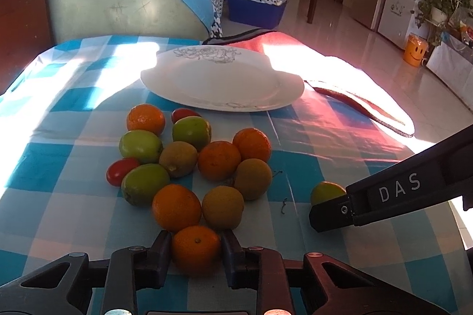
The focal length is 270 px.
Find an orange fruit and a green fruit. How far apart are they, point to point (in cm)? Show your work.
Orange fruit: at (176, 208), depth ≈ 16.0 cm
Green fruit: at (140, 185), depth ≈ 17.7 cm
Difference across the image ≈ 2.9 cm
Depth difference = 17.7 - 16.0 = 1.7 cm
Total distance = √(difference across the image² + depth difference²) = √(2.9² + 1.7²) = 3.4 cm
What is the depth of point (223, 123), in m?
0.26
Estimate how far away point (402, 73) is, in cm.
149.3
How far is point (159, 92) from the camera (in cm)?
27.5
